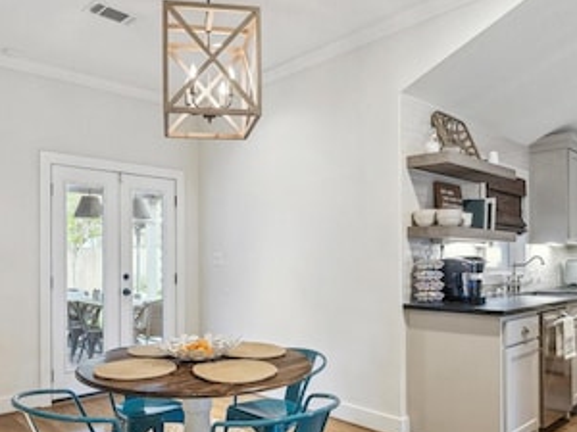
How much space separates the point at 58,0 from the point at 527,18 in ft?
9.60

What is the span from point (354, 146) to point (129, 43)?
1.86 m

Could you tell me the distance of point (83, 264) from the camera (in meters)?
4.38

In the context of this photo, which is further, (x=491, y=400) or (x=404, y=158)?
(x=404, y=158)

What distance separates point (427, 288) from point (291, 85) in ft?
6.73

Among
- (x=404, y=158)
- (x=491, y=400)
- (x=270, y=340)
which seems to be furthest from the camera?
(x=270, y=340)

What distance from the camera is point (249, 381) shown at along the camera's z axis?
6.19 ft

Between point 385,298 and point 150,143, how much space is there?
2.72 meters

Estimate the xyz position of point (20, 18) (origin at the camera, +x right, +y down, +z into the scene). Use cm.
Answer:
(-183, -133, 346)

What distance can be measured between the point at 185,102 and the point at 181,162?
3.02m

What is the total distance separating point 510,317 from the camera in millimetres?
3203

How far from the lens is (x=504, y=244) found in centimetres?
494

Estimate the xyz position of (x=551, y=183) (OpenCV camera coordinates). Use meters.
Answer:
(2.59, -0.29, 5.43)

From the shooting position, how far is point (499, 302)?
12.2 ft

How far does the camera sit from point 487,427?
312 centimetres

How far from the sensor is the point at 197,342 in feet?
7.93

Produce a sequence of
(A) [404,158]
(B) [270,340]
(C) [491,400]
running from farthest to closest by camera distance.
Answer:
(B) [270,340] > (A) [404,158] > (C) [491,400]

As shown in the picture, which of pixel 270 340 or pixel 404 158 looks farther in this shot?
pixel 270 340

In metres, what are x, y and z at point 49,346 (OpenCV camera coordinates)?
(-2.03, 1.11, 4.03)

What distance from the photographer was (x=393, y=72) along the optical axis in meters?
3.75

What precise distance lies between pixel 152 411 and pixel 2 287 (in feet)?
7.05

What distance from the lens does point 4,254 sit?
3.88 metres
